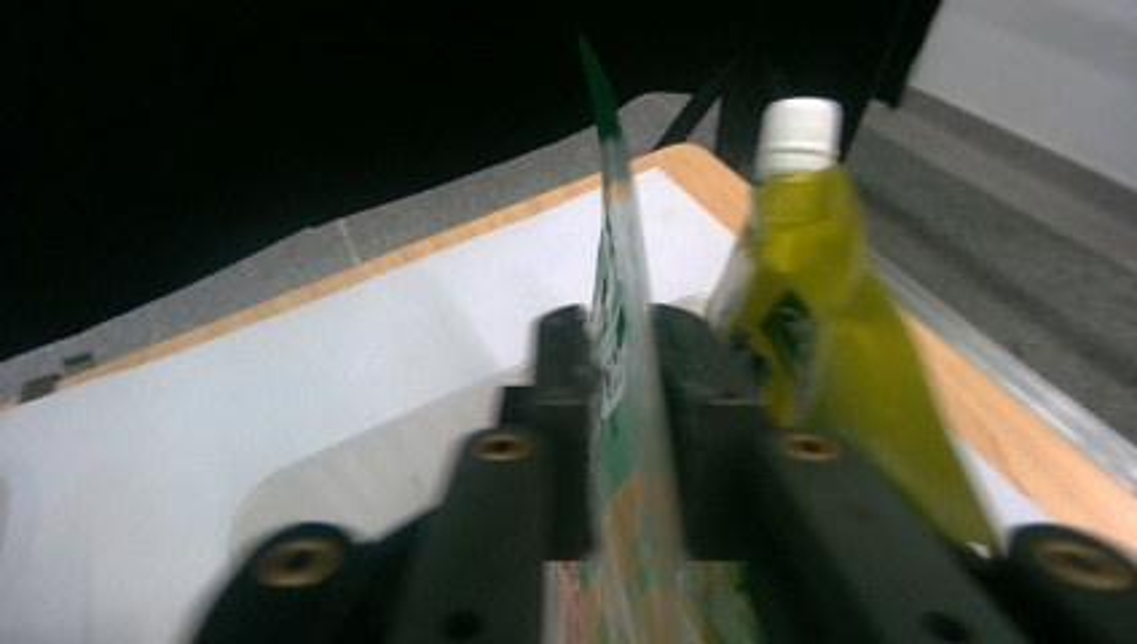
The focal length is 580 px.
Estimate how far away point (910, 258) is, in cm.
128.0
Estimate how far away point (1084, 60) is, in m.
1.214
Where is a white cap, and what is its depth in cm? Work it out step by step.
Location: (800, 143)
Edge pixels: (799, 97), (799, 170)
Size in the image = 170 − 97 = 73 px
True size ≈ 2.1 cm
Depth = focal length × true size / size in the image = 580 × 2.1 / 73 = 16.7 cm
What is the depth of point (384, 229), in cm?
140.3
